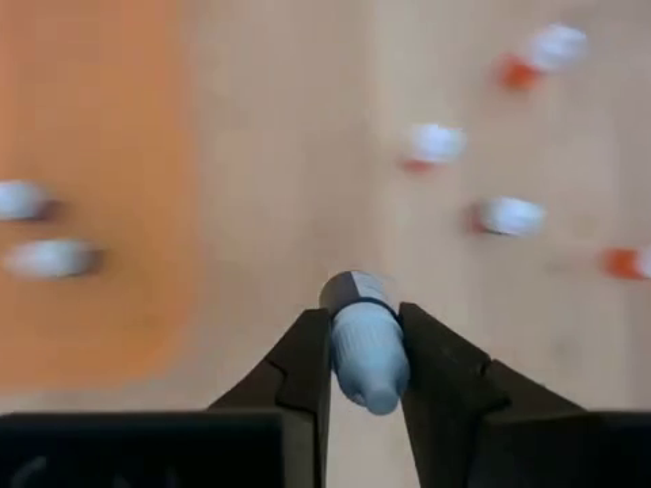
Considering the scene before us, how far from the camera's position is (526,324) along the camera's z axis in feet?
0.802

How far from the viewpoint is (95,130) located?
0.746 ft

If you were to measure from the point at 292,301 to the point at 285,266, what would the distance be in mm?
19

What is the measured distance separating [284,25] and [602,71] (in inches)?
7.23

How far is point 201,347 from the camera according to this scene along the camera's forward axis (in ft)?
0.754

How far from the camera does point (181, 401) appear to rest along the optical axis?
228mm

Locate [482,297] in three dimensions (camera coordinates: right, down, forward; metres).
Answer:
(0.087, 0.030, 0.242)

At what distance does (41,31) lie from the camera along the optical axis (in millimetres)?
226

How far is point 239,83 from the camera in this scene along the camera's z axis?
0.234m

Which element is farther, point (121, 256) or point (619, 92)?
point (619, 92)

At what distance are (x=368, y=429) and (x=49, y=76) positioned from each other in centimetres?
25.2

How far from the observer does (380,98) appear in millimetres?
240

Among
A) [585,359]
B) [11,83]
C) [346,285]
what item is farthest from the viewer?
[585,359]

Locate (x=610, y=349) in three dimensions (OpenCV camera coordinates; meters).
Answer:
(0.163, 0.060, 0.248)

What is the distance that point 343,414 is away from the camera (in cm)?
23.5

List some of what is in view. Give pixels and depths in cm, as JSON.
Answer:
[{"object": "tiny pale-capped food coloring bottle", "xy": [361, 344], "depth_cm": 8.4}]

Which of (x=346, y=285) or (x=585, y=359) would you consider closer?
(x=346, y=285)

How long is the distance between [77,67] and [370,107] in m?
0.157
